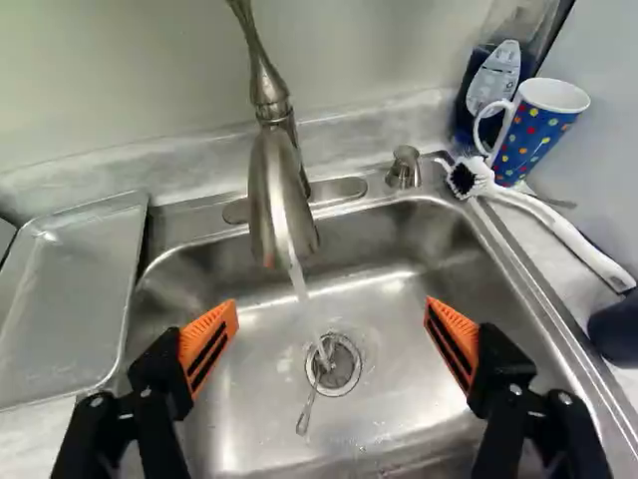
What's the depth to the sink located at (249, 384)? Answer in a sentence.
Measured from the camera, the sink located at (249, 384) is 461 mm away.

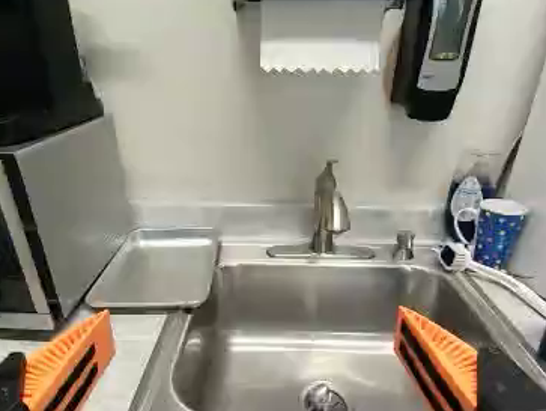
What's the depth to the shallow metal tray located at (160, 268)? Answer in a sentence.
Measured from the camera, the shallow metal tray located at (160, 268) is 783 mm away.

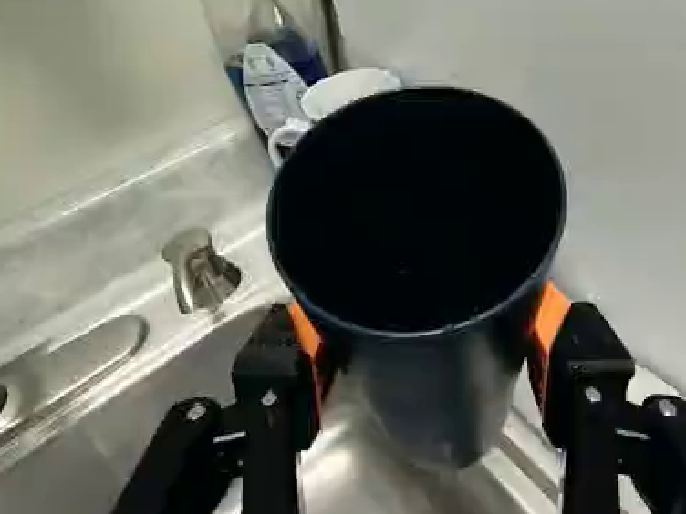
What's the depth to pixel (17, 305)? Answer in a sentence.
Measured from the camera, pixel (17, 305) is 462 mm away.

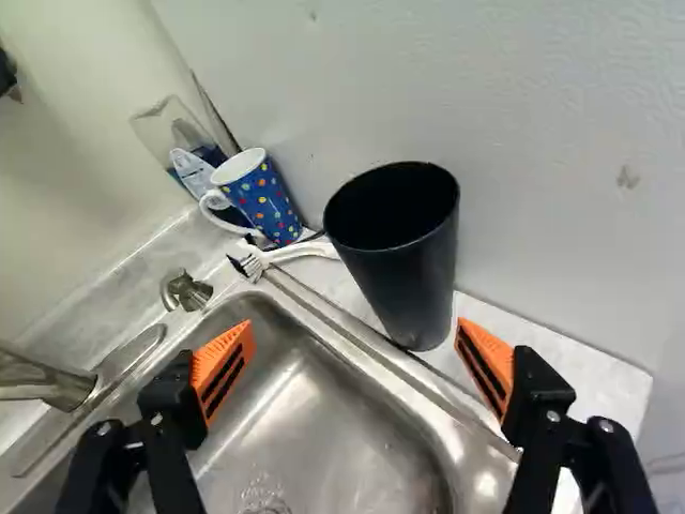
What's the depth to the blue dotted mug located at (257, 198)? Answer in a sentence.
Measured from the camera, the blue dotted mug located at (257, 198) is 365 mm away.

